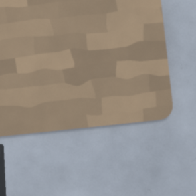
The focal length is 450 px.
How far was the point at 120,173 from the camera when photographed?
1.195ft

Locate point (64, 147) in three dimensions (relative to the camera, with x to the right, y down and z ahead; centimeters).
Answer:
(-2.6, 4.0, 36.1)

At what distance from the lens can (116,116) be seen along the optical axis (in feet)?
1.187

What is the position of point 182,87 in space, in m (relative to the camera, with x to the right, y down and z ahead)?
(0.067, -0.008, 0.369)

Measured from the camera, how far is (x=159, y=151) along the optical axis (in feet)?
1.204

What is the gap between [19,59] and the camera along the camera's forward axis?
1.165ft

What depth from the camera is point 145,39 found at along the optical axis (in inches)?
14.33

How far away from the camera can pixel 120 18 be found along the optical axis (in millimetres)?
362

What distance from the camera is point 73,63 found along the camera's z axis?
35.9 centimetres

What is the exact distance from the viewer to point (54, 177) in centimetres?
36.0

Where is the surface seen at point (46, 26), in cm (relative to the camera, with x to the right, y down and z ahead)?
(-4.0, -5.7, 35.7)

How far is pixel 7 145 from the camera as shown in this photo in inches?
14.04
